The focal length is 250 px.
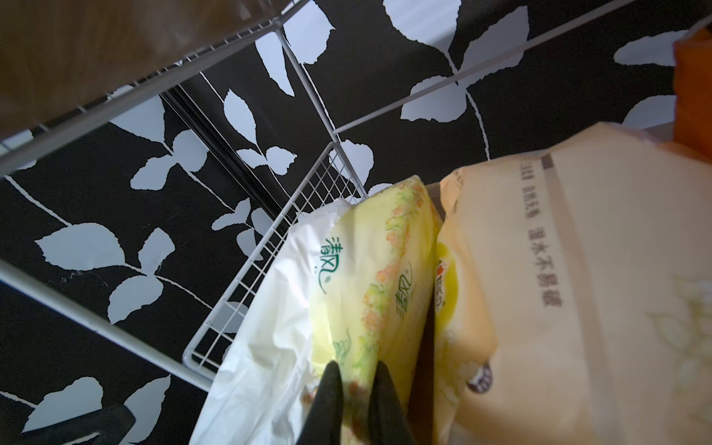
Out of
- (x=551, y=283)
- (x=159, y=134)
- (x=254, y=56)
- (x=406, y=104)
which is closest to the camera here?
(x=551, y=283)

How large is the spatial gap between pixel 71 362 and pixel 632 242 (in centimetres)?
65.1

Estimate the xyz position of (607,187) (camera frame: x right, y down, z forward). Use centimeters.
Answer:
(7.7, -1.2, 7.5)

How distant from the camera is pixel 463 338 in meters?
0.074

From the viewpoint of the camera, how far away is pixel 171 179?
0.519 m

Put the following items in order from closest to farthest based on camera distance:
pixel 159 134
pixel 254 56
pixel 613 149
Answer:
1. pixel 613 149
2. pixel 254 56
3. pixel 159 134

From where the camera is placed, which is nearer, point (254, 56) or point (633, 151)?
point (633, 151)

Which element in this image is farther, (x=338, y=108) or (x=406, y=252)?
(x=338, y=108)

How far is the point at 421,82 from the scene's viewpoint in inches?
13.36

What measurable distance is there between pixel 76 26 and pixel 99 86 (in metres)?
0.026

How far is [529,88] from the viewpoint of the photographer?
0.300 meters

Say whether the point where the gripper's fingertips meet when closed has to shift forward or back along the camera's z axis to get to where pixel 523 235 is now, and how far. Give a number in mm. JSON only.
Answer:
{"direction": "back", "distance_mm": 18}

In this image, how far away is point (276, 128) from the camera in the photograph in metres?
0.495

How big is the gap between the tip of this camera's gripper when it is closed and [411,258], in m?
0.047

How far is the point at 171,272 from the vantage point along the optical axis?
510 millimetres

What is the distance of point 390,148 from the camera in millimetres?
431

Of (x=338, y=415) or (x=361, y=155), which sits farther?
(x=361, y=155)

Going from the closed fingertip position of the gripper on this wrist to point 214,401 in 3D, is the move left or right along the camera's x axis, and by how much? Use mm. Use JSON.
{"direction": "left", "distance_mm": 60}

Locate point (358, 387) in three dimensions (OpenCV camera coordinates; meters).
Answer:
(0.002, 0.045, 0.076)

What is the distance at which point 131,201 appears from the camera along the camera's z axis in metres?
0.466

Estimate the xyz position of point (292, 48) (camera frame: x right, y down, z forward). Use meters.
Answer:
(-0.090, -0.250, 0.370)

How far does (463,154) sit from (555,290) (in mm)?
368

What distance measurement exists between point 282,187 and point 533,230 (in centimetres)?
60.2

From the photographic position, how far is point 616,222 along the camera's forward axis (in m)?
0.067

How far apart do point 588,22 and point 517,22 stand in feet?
0.204

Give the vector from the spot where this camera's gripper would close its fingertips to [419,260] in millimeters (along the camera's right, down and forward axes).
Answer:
(29, -38, 14)

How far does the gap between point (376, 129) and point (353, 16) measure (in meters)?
0.144
